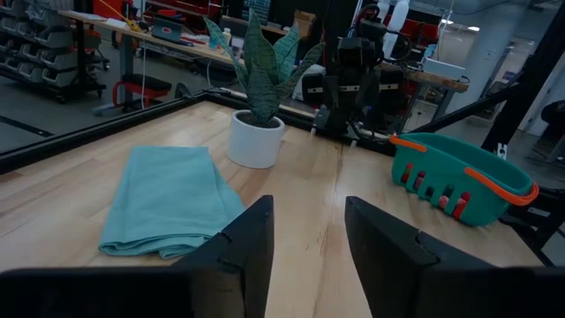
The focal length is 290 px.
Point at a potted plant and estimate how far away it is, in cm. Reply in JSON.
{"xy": [267, 79], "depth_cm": 42.6}
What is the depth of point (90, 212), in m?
0.313
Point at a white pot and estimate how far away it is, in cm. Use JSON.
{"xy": [253, 140], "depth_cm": 47.5}
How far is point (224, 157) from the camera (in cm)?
50.8
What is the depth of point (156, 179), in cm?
37.9
